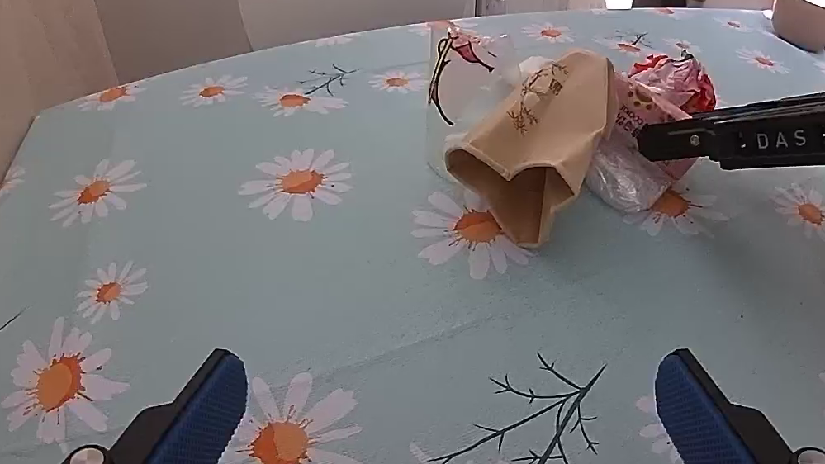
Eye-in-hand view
In this photo, the way the white mug must go, left or right, to reach the brown paper bag @ (533, 137) is left.
the depth move for the white mug to reach the brown paper bag @ (533, 137), relative to the camera, is closer
Which way the brown paper bag @ (533, 137) moves to reach the crumpled red-and-pink paper ball, left or right in the image: right.
the crumpled red-and-pink paper ball is the destination; in depth from the camera, the white mug goes closer
